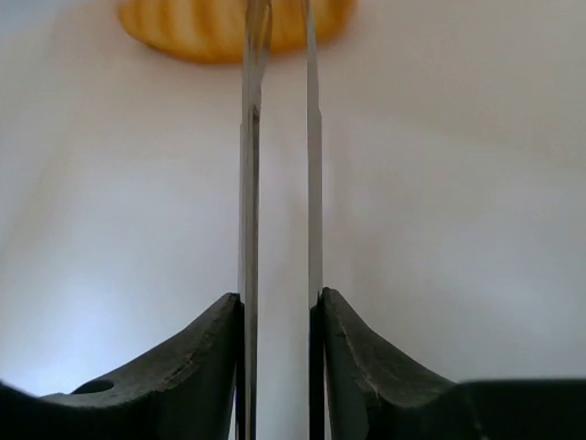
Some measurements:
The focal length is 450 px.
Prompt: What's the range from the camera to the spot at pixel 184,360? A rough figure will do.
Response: 0.09 meters, roughly.

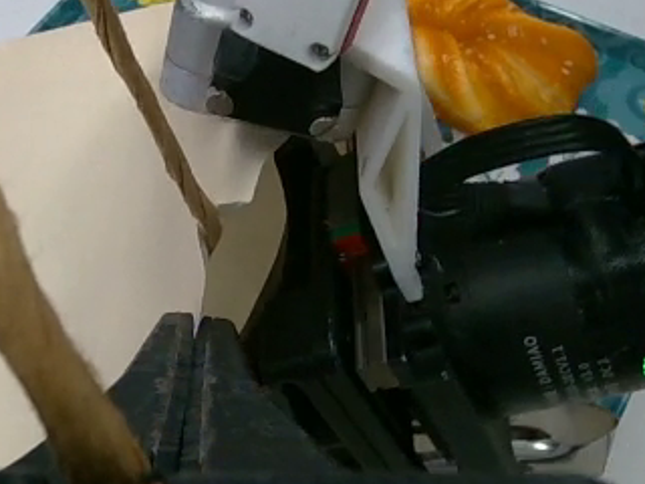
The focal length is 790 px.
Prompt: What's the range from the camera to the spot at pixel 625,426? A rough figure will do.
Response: 0.37 meters, roughly.

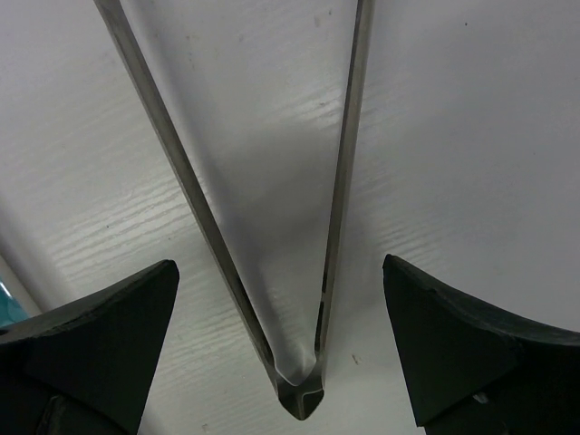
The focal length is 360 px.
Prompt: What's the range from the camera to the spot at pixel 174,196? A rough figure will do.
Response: 0.17 meters, roughly.

